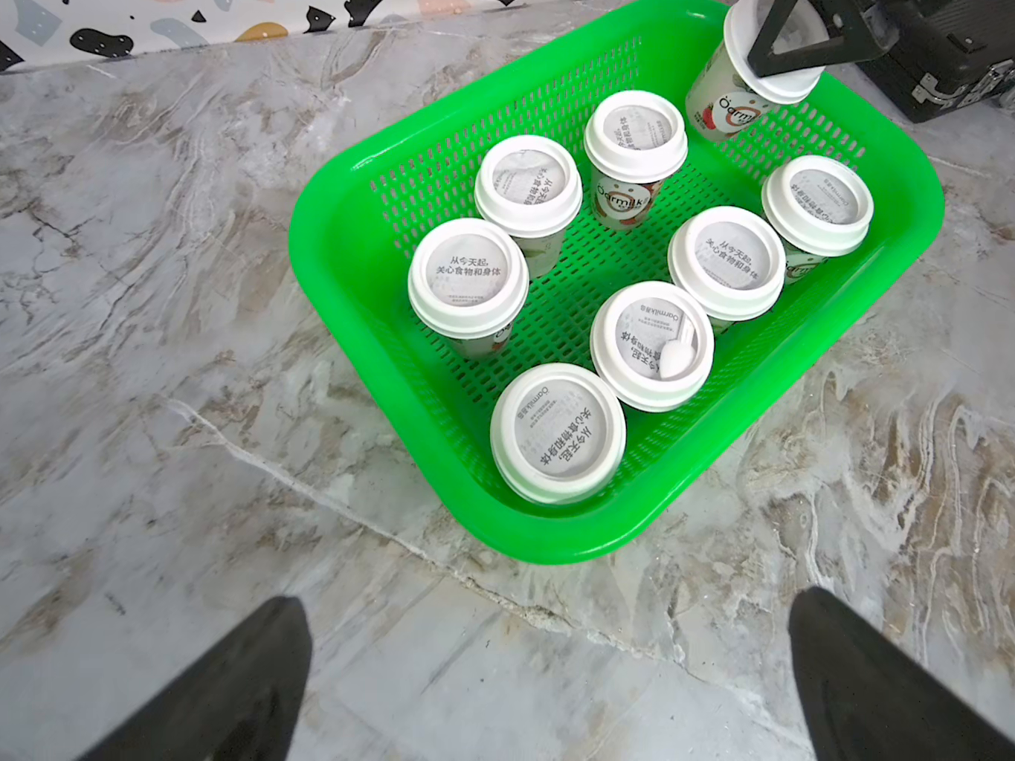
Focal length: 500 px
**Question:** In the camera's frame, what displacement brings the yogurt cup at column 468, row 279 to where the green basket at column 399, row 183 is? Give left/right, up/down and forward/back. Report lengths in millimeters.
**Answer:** 51 millimeters left, 63 millimeters up, 32 millimeters forward

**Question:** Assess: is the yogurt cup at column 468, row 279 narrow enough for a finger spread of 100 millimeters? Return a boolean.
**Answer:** true

